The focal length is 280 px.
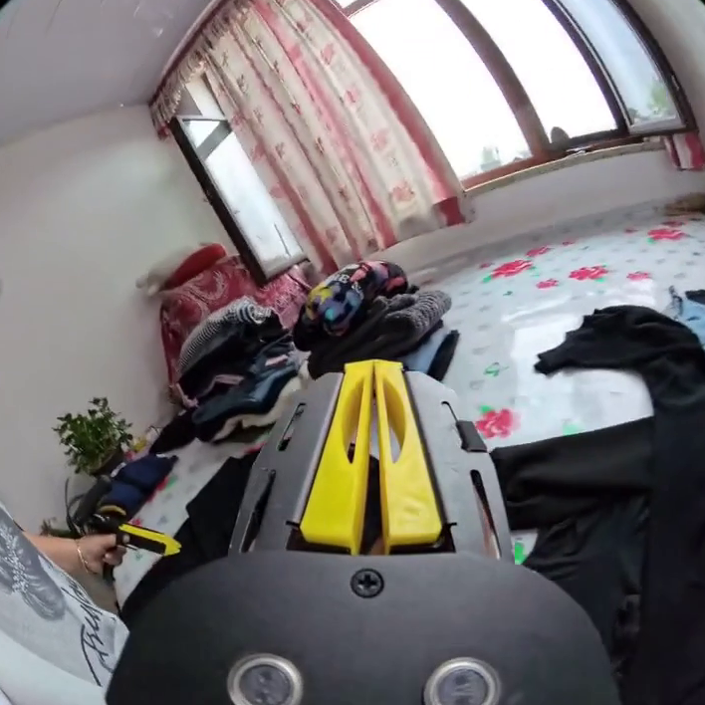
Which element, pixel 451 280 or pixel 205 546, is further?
pixel 451 280

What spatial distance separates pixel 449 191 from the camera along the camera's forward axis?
60.19 inches

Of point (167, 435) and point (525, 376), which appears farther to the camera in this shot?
point (167, 435)

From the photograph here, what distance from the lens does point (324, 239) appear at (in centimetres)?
208.3

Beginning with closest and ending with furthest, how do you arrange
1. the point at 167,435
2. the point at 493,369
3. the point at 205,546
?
1. the point at 205,546
2. the point at 493,369
3. the point at 167,435

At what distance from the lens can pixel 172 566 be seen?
1.613 feet

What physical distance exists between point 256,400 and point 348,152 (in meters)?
1.721

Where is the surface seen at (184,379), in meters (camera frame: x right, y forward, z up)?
(-0.708, 1.047, -0.109)

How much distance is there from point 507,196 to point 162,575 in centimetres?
230.3

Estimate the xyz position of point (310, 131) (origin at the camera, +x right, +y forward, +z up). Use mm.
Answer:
(-305, 1633, 1583)

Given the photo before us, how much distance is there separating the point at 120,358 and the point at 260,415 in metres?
1.561

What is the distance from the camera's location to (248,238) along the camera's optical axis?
6.788 feet

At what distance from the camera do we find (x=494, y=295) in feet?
3.589

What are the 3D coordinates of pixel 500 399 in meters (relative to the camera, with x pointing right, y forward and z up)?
(0.348, 0.594, -0.108)

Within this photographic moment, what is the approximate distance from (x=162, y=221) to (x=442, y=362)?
253.0cm

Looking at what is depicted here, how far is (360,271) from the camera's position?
79.9 cm

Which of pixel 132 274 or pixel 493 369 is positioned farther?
pixel 132 274

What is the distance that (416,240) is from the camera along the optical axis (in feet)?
5.922

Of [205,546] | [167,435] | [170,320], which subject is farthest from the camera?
[170,320]

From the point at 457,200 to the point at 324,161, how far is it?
0.969 m

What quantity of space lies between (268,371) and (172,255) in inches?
65.08

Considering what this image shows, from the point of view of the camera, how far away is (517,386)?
59.9 centimetres

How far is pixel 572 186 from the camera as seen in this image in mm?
1186
